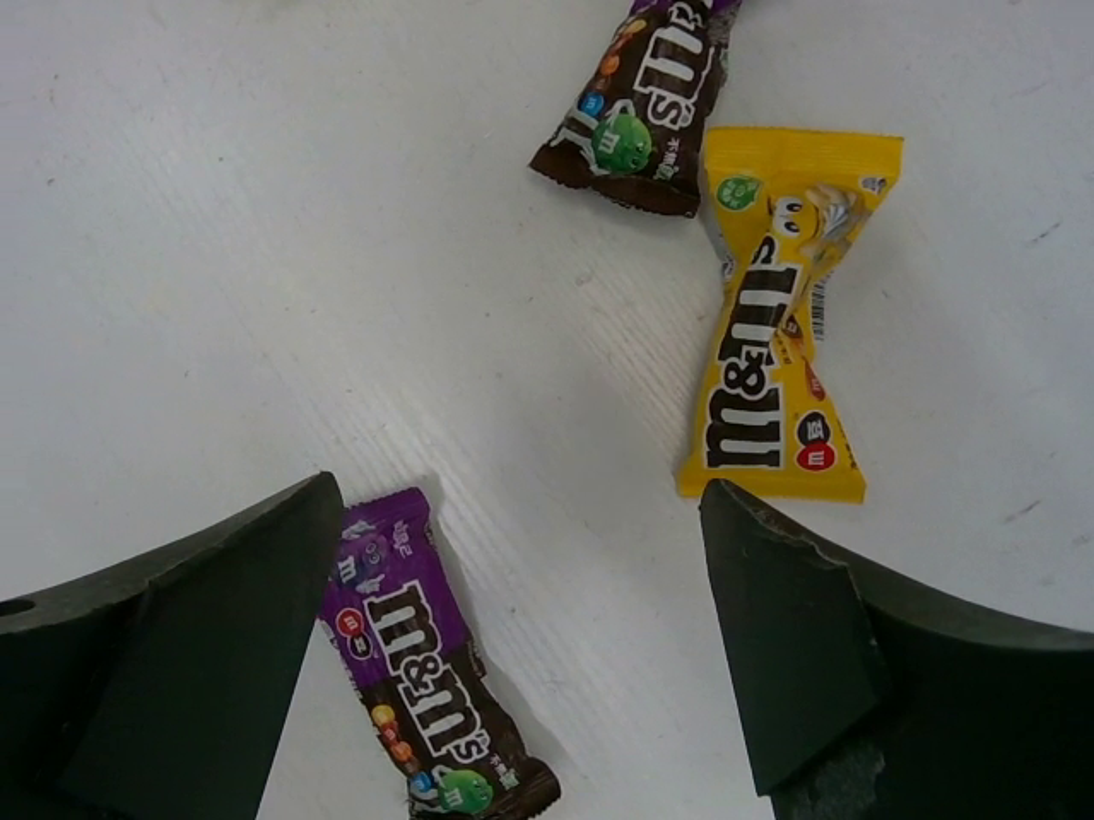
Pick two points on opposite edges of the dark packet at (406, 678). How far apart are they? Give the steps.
Physical span ≈ 4.6 cm
Endpoints: (360, 700), (473, 647)
Span in pixels = √((473 - 360)² + (700 - 647)²) = 125 px
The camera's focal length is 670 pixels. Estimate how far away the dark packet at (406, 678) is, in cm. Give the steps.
Depth = focal length · physical span / span in pixels = 670 · 4.6 / 125 = 24.7 cm
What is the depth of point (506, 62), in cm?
25.4
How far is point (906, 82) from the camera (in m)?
0.24
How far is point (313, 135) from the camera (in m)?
0.26
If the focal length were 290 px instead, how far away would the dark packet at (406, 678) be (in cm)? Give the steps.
Depth = focal length · physical span / span in pixels = 290 · 4.6 / 125 = 10.7 cm
